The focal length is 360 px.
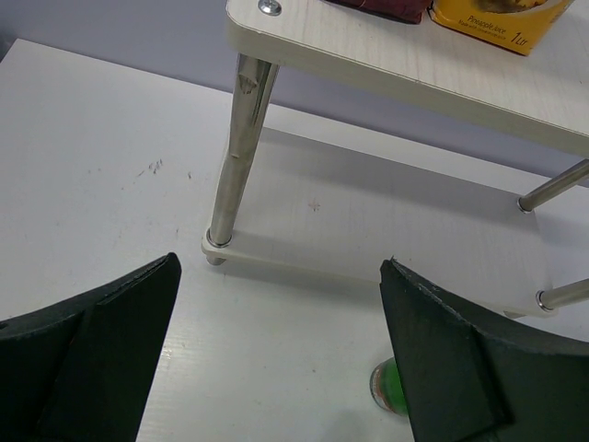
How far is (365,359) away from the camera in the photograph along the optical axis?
46.9 centimetres

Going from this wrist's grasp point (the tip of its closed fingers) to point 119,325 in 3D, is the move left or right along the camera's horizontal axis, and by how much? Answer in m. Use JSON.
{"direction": "left", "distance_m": 0.043}

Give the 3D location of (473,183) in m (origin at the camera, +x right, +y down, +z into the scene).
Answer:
(0.286, -0.063, 0.569)

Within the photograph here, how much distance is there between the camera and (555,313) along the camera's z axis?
0.502 metres

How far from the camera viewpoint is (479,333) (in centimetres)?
7.4

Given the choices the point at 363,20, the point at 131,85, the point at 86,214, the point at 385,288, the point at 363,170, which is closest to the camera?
the point at 385,288

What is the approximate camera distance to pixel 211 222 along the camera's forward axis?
40.7cm

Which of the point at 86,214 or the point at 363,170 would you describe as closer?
the point at 86,214

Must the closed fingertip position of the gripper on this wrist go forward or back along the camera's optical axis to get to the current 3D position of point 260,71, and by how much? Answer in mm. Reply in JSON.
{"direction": "forward", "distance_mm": 50}

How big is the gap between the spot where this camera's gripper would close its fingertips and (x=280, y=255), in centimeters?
28.1

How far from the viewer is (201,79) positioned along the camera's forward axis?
0.585 meters

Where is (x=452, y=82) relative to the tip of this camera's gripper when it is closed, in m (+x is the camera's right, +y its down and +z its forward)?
(0.091, -0.093, 0.042)

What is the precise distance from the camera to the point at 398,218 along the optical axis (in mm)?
499

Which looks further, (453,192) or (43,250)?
(453,192)

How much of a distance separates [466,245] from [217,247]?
1.137 feet

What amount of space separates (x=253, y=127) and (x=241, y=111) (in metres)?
0.016

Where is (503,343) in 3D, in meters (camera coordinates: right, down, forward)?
(0.039, 0.022, 0.065)

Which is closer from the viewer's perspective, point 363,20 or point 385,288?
point 385,288

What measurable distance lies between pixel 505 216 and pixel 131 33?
2.058 ft

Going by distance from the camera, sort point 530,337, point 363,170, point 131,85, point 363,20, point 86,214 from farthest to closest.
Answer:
point 131,85
point 363,170
point 86,214
point 363,20
point 530,337

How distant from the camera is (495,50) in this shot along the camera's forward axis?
217mm

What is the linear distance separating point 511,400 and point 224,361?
1.330 feet

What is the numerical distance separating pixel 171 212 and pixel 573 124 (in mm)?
434

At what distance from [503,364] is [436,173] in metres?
0.537

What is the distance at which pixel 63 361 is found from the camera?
7.6 cm

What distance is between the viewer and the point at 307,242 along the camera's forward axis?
44.7 cm

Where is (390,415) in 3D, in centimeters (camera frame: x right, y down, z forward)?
(12.2, 24.0, 44.6)
